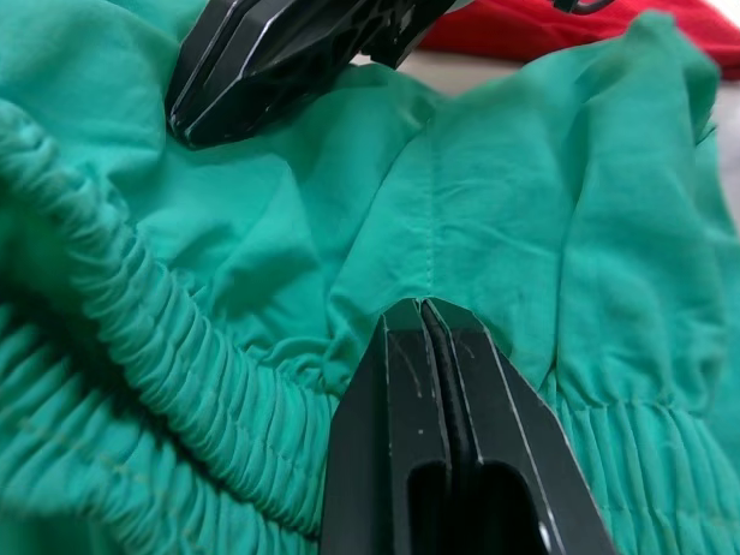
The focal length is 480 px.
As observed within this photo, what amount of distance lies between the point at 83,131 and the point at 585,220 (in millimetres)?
107

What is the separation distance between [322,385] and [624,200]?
0.079 meters

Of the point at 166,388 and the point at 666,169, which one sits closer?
the point at 166,388

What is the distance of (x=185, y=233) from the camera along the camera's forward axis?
89mm

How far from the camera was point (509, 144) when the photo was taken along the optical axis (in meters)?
0.122

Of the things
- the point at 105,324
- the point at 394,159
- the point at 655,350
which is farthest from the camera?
the point at 394,159

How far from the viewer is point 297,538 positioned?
71 millimetres

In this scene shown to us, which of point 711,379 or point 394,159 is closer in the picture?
point 711,379

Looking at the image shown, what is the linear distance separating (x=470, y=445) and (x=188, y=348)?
0.043 meters

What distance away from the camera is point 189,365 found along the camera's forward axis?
6.9 cm

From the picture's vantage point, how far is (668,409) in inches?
3.24

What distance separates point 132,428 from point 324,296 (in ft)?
0.160

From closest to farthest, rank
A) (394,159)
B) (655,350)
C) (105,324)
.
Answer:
(105,324) → (655,350) → (394,159)

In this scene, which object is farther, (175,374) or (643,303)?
(643,303)

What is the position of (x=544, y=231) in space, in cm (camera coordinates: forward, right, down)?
(10.9, 4.1, -1.1)

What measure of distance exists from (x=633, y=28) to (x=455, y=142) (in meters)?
0.071

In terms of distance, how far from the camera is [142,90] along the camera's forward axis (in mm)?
97

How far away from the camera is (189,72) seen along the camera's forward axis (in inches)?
4.05

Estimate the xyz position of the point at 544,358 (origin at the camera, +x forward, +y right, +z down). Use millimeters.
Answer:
(93, 35, 16)

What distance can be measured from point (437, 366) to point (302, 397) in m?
0.027

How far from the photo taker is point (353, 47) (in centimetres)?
13.1

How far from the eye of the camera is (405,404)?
0.200ft

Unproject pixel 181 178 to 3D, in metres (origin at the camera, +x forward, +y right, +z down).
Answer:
(0.102, -0.041, -0.022)
